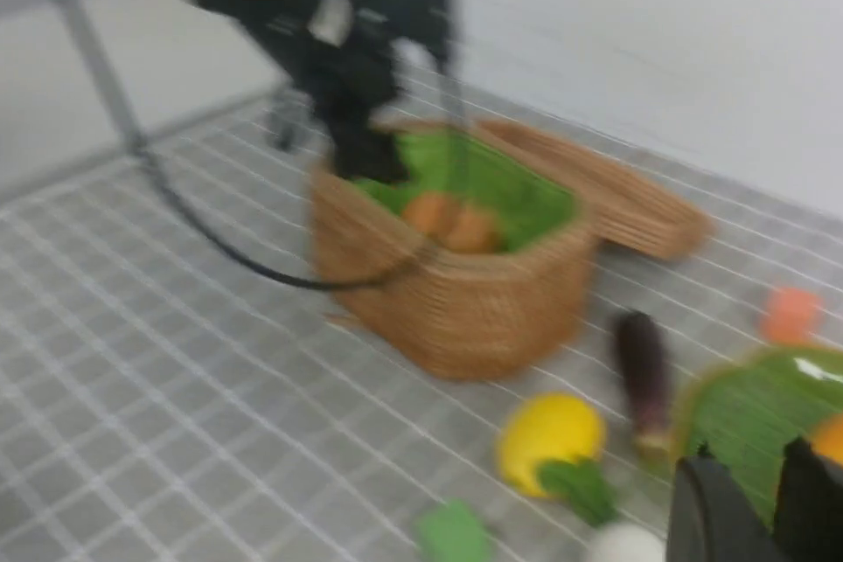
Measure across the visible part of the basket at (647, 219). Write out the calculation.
Real size ≈ 26.6 cm
Edges: (477, 123), (696, 248)
Size in the image = √((696 - 477)² + (248 - 123)²) = 252 px
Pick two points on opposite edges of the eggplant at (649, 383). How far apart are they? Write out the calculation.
Real size ≈ 3.6 cm
Edges: (623, 389), (669, 380)
Size in the image = √((669 - 623)² + (389 - 380)²) = 47 px
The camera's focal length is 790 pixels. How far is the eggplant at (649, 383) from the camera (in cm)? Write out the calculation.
Depth = focal length × real size / size in the image = 790 × 3.6 / 47 = 60.5 cm
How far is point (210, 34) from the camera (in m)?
1.03
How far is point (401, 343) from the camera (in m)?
0.69
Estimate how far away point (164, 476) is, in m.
0.60
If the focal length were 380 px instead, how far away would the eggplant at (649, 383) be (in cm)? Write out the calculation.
Depth = focal length × real size / size in the image = 380 × 3.6 / 47 = 29.1 cm
